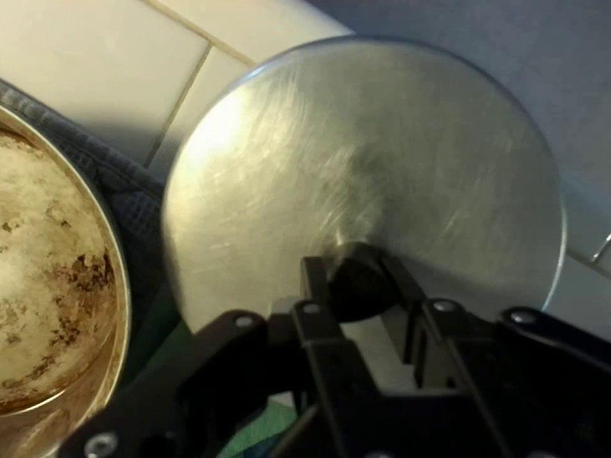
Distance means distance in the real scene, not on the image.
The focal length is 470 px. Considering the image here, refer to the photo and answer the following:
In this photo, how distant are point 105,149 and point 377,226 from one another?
0.445ft

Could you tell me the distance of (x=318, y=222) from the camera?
0.169m

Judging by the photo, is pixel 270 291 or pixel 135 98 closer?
pixel 270 291

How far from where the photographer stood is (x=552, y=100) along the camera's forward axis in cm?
117.9

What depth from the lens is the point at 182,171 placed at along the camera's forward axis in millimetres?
164

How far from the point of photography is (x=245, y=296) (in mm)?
176

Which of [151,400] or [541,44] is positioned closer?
[151,400]

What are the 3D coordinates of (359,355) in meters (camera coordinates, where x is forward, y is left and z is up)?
(0.100, -0.011, -0.027)

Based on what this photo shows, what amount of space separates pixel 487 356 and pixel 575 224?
0.203m

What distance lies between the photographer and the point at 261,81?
15.6 cm

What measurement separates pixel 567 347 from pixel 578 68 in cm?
128.2

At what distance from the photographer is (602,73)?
3.887ft

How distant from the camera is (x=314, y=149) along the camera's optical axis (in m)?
0.162

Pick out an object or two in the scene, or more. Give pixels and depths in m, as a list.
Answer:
- round metal lid [254,203]: 0.167 m
- grey cloth mat [133,191]: 0.219 m

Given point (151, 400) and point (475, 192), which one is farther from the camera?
point (475, 192)

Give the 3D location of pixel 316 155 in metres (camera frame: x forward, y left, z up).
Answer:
(0.162, -0.003, 0.025)

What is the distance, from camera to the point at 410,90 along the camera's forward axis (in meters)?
0.157

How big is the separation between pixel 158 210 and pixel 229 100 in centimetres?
8.5
